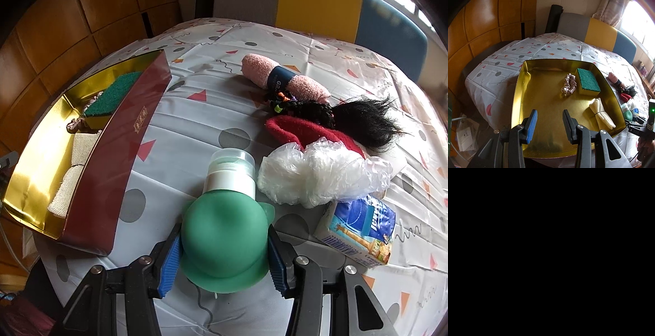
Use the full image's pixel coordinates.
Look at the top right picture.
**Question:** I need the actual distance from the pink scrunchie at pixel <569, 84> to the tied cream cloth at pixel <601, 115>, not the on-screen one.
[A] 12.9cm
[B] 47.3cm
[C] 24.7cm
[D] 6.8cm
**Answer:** A

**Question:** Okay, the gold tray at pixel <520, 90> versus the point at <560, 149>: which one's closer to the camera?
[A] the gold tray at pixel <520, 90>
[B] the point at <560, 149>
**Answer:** B

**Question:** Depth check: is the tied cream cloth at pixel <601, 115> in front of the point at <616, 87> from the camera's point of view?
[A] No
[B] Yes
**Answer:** B

